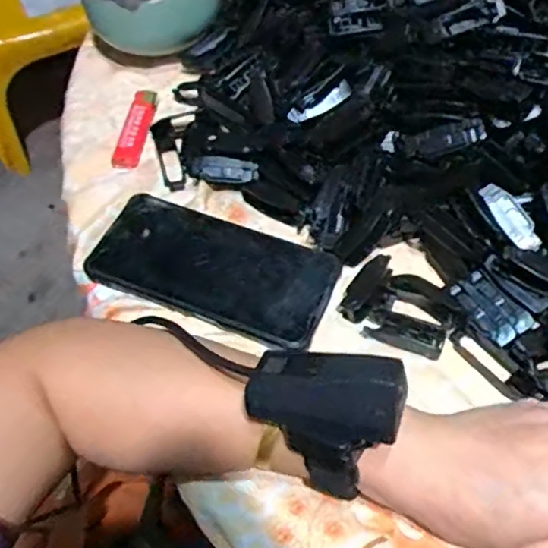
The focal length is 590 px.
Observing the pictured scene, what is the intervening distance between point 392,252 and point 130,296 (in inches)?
7.04

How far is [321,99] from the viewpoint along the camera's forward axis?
1.399 ft

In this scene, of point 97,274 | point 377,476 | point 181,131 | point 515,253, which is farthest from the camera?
point 181,131

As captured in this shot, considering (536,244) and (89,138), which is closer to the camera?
(536,244)

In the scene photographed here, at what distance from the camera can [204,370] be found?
32.1cm

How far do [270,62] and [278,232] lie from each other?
0.461 feet

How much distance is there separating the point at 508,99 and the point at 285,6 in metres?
0.207

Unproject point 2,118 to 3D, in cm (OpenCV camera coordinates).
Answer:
(-68.5, -39.4, 148.3)

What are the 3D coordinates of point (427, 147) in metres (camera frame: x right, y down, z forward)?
(0.100, -0.082, 0.381)

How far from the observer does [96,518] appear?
54.3 centimetres

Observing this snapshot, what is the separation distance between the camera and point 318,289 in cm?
38.9

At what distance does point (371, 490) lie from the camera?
28.3 centimetres

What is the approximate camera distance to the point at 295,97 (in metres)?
0.434

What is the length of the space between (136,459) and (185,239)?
0.161 metres

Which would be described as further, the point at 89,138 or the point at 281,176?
the point at 89,138

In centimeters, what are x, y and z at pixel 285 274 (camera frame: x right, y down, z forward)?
(0.8, 0.0, 39.7)

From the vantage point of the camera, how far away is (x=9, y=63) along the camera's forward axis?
134.5 cm

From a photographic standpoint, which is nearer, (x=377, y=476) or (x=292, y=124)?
(x=377, y=476)

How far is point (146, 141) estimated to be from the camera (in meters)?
0.472

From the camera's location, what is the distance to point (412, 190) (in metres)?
0.392

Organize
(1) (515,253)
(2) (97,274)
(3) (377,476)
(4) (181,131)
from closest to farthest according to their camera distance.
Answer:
1. (3) (377,476)
2. (1) (515,253)
3. (2) (97,274)
4. (4) (181,131)

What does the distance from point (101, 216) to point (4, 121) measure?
4.088 feet

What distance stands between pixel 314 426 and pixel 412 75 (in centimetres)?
26.3
